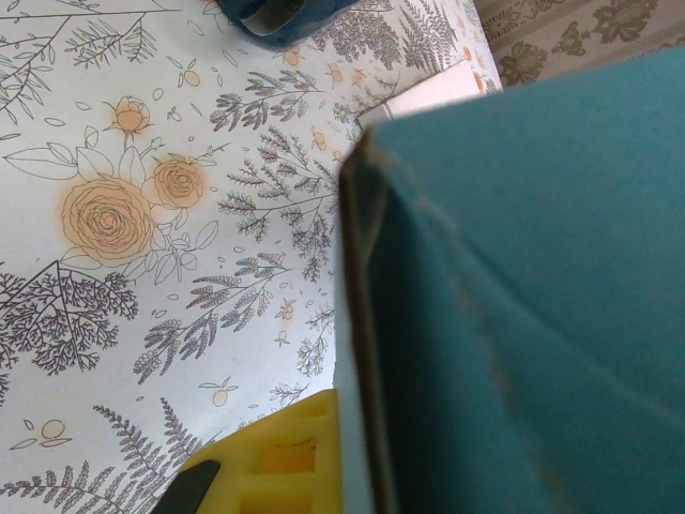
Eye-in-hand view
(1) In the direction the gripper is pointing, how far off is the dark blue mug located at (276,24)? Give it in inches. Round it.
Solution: 7in.
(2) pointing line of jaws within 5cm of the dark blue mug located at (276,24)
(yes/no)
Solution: No.
